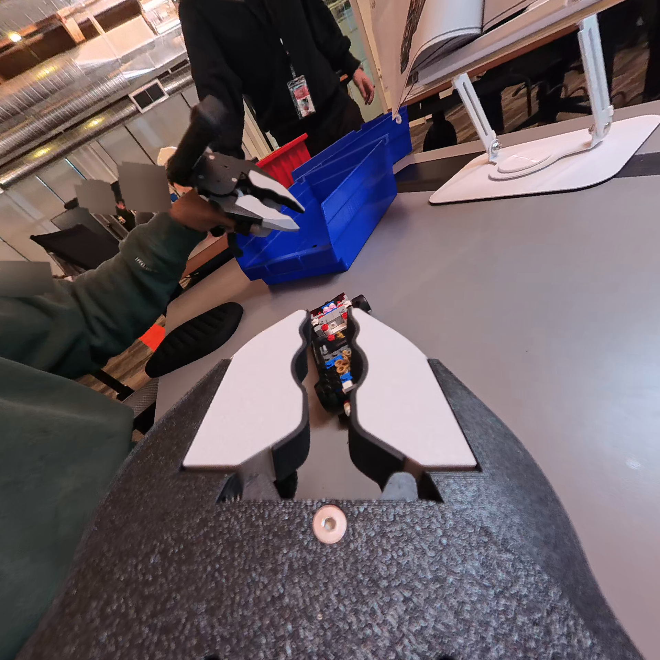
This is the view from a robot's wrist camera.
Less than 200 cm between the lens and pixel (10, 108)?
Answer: No
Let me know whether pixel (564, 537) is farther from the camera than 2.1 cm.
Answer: Yes
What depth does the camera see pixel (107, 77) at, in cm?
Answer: Around 401.3 cm
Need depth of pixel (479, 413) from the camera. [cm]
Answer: Around 7.5 cm
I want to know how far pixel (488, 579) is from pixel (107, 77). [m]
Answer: Around 6.325 m
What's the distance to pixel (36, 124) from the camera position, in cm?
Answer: Around 393.0 cm
